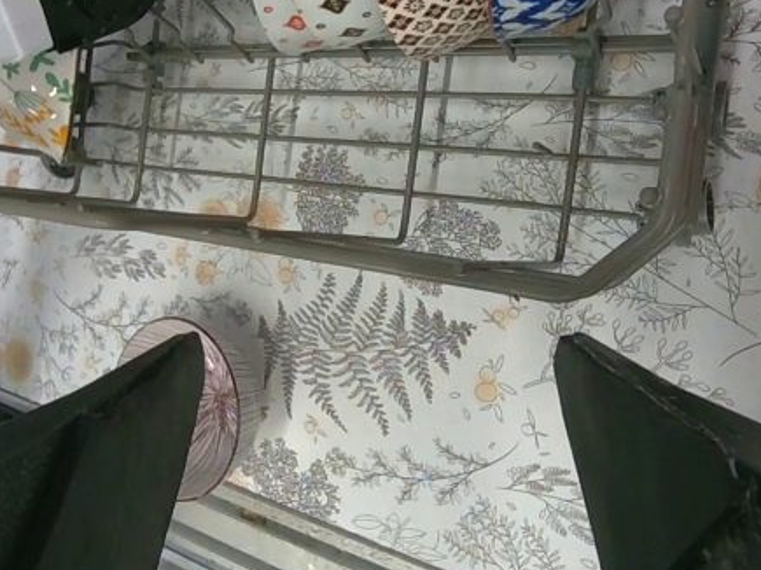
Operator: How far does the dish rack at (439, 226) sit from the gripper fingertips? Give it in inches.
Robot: 10.2 inches
